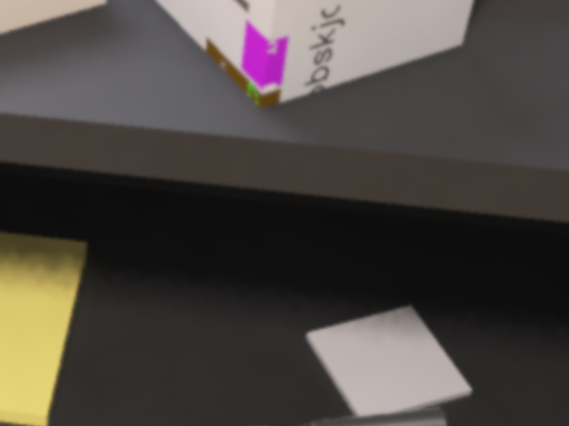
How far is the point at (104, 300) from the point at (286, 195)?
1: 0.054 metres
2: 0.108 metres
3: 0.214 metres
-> 2
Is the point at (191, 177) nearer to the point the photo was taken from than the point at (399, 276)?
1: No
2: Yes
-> 2
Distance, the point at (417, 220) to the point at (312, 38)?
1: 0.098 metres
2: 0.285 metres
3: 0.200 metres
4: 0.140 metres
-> 2
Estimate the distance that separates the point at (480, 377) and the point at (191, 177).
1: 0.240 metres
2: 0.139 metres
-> 1
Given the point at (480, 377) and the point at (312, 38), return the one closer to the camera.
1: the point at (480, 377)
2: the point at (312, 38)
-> 2
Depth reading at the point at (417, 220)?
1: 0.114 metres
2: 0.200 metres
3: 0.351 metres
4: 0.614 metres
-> 4
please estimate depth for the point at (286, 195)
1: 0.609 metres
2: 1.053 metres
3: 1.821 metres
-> 1
